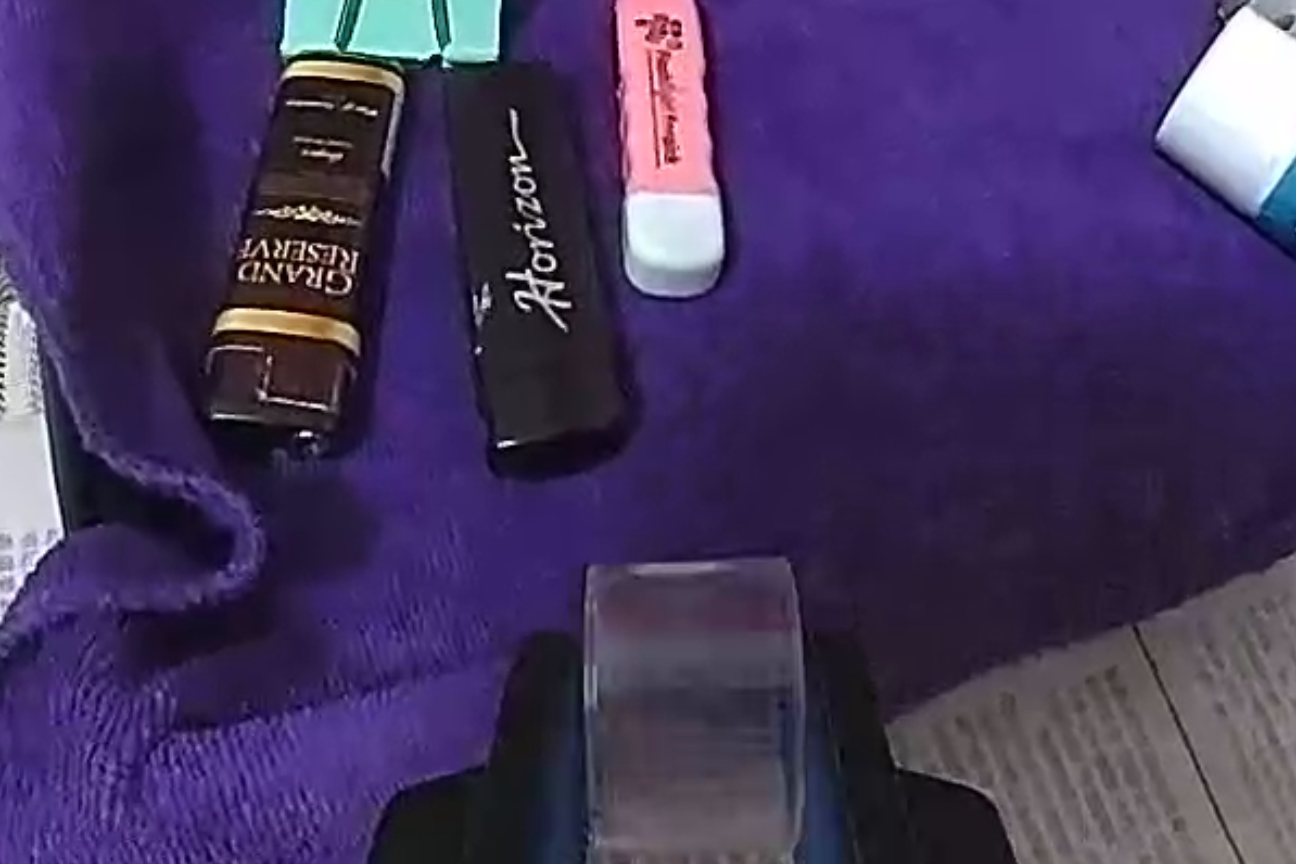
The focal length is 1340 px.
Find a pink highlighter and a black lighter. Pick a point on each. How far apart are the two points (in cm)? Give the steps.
Pink highlighter: pixel (667, 109), depth ≈ 23.3 cm
Black lighter: pixel (537, 272), depth ≈ 20.9 cm
Offset across the image ≈ 3.6 cm
Depth offset = 23.3 - 20.9 = 2.4 cm
Straight-line distance = sqrt(offset across the image^2 + depth offset^2) = sqrt(3.6^2 + 2.4^2) = 4.3 cm
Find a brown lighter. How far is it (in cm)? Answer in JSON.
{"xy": [298, 250], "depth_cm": 20.5}
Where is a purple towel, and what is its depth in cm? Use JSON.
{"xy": [923, 131], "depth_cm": 25.7}
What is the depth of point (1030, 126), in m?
0.264
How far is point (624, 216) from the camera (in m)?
0.222
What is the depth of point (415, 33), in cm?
24.2
